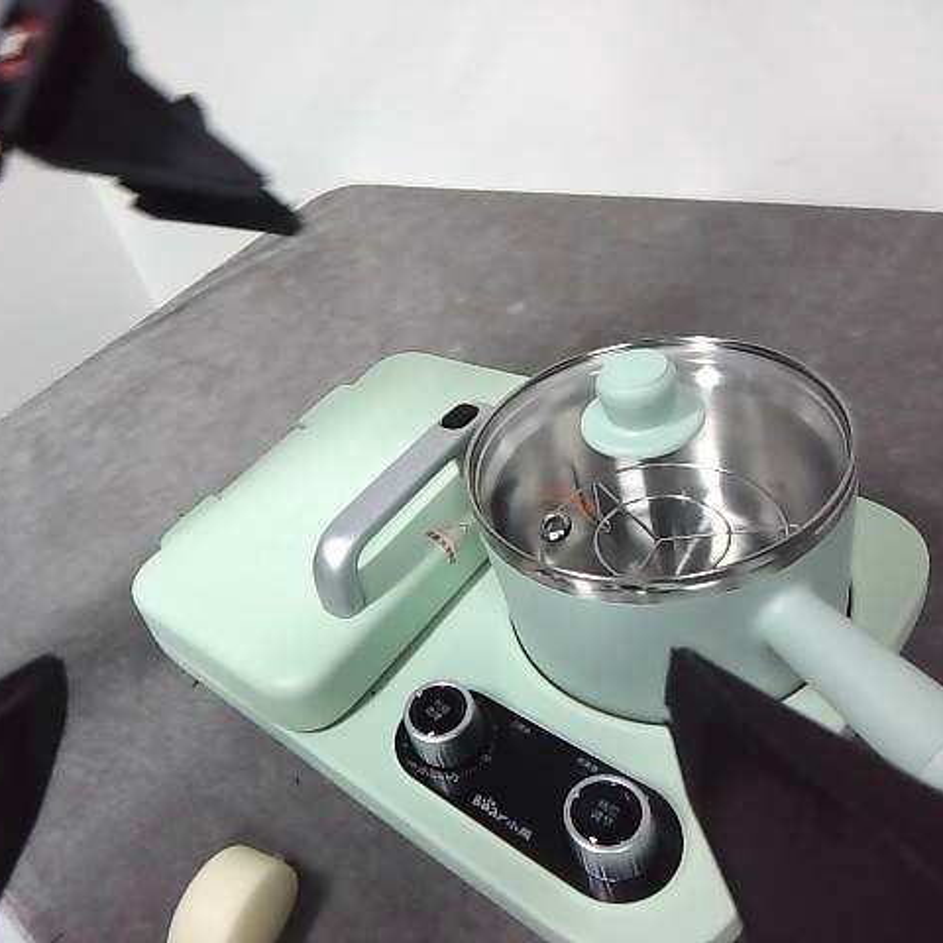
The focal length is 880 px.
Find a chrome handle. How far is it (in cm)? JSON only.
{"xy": [338, 551], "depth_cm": 42.4}
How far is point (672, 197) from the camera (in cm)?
83.0
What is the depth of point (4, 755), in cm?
10.4
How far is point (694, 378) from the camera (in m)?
0.388
